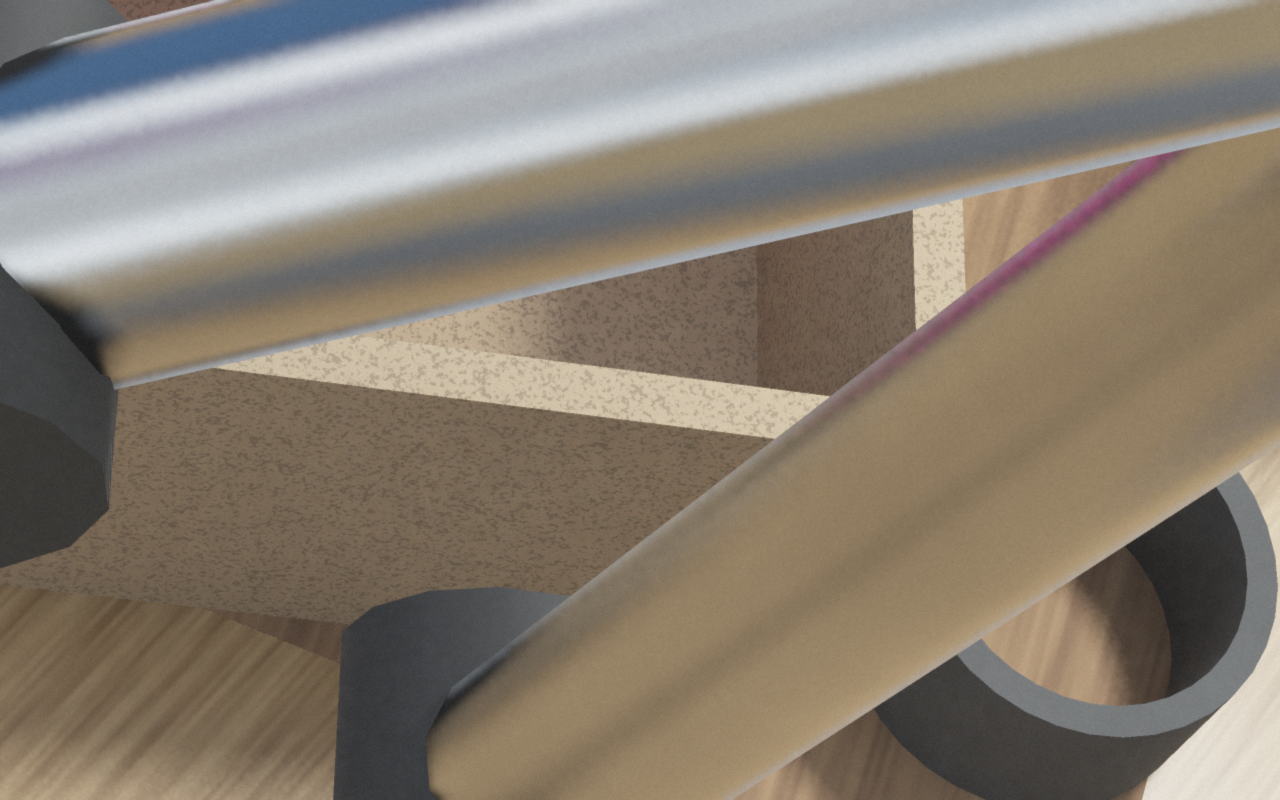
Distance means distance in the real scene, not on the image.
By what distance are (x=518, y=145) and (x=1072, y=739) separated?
1.557ft

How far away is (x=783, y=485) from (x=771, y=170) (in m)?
0.17

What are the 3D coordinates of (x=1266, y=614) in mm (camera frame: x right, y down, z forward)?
(146, 50, 1009)

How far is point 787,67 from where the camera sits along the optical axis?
53.0 cm

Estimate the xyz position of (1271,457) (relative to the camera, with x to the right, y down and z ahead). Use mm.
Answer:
(158, 14, 1087)

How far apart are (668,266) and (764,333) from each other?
3.0 centimetres

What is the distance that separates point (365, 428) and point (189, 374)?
1.67 inches

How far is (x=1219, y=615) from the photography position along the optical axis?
1026mm

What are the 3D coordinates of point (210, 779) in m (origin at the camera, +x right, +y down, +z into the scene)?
(-0.096, 0.085, 0.973)

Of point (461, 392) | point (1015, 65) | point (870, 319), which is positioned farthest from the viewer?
point (870, 319)

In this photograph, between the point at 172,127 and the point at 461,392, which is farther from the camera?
the point at 461,392

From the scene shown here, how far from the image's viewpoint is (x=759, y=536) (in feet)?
2.31

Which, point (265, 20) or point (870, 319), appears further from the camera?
point (870, 319)

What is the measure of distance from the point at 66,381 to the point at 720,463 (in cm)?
37.4

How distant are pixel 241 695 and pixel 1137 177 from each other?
40.7 centimetres

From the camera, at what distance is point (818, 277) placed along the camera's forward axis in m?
1.01

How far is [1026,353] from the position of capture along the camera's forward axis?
63.9 centimetres

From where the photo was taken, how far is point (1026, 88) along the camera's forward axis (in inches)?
20.74

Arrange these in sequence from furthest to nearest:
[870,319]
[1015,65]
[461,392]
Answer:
1. [870,319]
2. [461,392]
3. [1015,65]

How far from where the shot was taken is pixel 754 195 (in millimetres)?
541

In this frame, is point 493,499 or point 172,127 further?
point 493,499

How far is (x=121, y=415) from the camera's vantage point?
0.90 metres

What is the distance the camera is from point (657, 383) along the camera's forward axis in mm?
909
